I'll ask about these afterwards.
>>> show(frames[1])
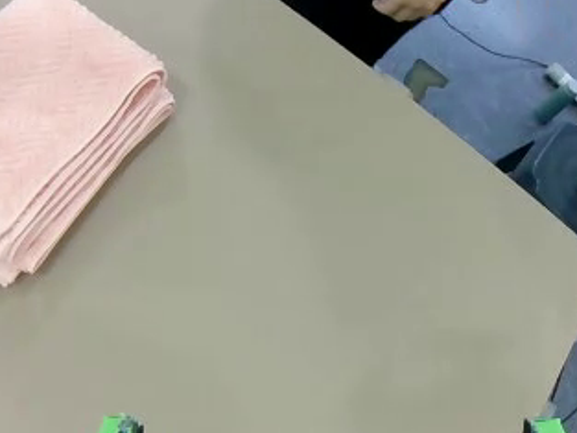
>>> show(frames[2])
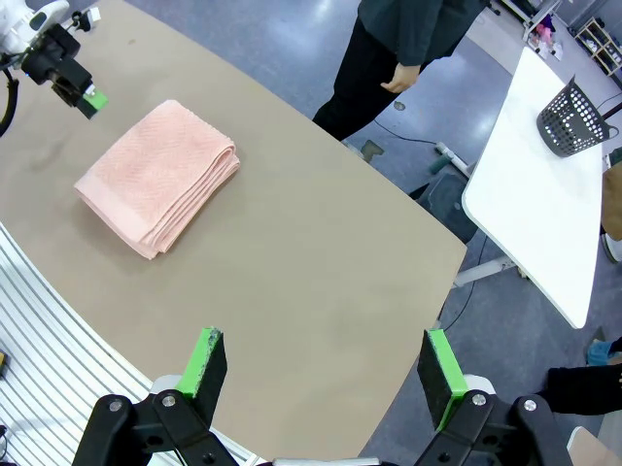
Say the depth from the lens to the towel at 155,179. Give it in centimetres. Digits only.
54.9
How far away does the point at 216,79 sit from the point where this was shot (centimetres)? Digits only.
70.6
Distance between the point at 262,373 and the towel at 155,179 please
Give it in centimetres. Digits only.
37.4
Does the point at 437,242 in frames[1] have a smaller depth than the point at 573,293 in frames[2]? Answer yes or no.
yes
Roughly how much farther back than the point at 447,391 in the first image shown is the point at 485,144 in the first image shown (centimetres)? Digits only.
120.3
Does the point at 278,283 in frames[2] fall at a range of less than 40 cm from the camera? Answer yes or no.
no
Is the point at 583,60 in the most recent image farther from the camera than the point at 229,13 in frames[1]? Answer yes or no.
yes
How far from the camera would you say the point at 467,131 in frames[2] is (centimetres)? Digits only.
214.9
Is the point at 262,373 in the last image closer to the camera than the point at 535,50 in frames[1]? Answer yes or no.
yes
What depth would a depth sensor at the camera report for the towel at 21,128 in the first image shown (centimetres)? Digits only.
56.6
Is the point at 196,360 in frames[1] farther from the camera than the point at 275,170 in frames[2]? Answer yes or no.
no
